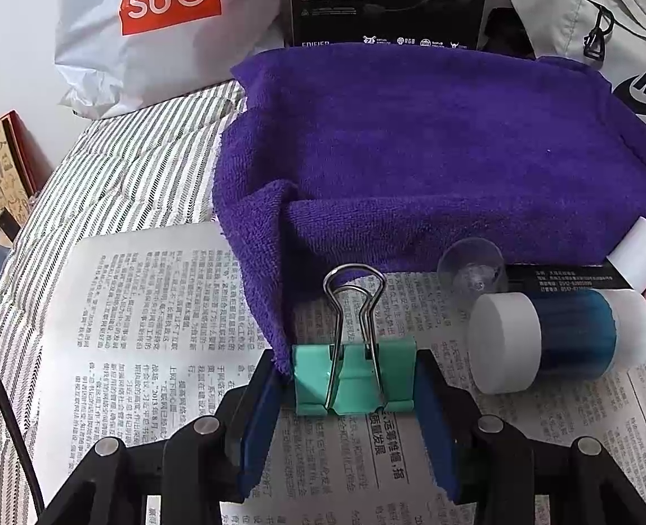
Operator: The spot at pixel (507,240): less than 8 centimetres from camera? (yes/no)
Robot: no
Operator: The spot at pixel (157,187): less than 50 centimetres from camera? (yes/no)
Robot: yes
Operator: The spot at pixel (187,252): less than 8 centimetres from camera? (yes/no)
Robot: no
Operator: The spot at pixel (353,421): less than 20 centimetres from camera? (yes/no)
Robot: yes
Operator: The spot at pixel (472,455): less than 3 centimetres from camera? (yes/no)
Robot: no
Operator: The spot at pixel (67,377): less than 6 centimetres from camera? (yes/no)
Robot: no
